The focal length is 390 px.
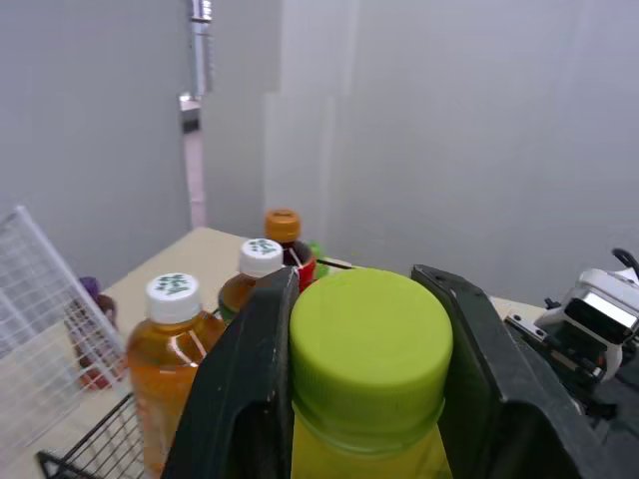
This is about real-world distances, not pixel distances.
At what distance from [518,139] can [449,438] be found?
92.0cm

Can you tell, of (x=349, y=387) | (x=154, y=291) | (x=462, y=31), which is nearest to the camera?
(x=349, y=387)

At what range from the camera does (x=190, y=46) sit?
936 millimetres

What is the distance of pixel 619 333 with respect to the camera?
24.3 centimetres

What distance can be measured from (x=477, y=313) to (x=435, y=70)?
0.899 m

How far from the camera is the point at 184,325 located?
23.4 cm

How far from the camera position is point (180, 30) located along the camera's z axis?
2.932 feet

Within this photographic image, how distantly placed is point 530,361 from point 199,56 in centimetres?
104.2

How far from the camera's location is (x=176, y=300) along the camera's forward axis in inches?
8.92

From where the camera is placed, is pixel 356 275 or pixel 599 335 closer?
pixel 356 275

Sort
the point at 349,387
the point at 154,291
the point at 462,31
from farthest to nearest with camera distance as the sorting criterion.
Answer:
1. the point at 462,31
2. the point at 154,291
3. the point at 349,387

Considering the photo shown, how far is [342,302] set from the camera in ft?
0.260

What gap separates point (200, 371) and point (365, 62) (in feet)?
3.071

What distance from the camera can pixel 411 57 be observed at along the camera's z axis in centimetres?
85.8

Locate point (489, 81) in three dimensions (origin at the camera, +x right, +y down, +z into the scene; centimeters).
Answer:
(35.4, -34.3, 83.3)

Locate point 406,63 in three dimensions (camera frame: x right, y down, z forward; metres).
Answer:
(0.183, -0.396, 0.865)

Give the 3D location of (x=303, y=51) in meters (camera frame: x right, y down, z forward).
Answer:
(-0.048, -0.435, 0.889)

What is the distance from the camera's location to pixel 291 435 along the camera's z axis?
0.227ft

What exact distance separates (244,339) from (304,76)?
3.065ft

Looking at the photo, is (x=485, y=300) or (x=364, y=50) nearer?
(x=485, y=300)

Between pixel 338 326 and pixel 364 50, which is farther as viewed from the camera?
pixel 364 50

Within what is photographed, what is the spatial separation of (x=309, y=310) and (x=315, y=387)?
1.5 centimetres

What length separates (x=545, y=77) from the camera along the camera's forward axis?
2.641ft
